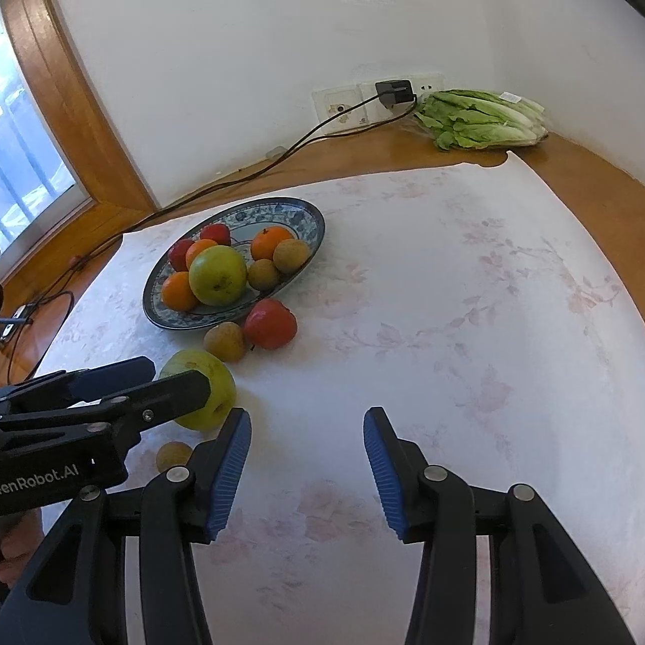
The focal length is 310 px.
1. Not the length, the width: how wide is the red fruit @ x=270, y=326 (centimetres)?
3.0 centimetres, roughly.
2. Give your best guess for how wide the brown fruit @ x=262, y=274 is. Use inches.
I'd say 0.9 inches.
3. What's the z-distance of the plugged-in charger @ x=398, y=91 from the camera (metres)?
Somewhere near 0.368 metres.
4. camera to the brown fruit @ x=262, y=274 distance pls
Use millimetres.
I'd estimate 213 millimetres.
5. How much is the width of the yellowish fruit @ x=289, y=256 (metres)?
Just about 0.026 metres.
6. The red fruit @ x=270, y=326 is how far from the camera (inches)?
Maybe 7.1 inches.
